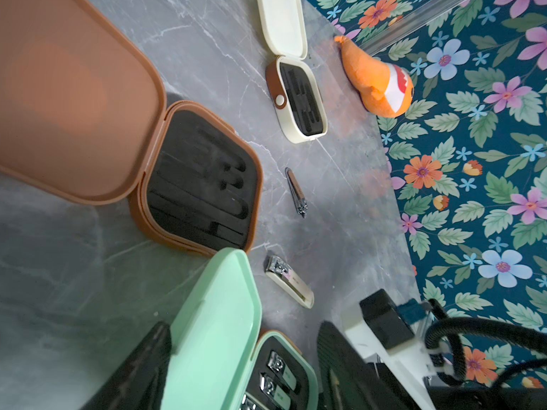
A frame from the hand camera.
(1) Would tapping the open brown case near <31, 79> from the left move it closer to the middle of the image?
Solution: Yes.
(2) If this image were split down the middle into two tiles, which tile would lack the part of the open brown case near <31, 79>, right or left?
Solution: Right.
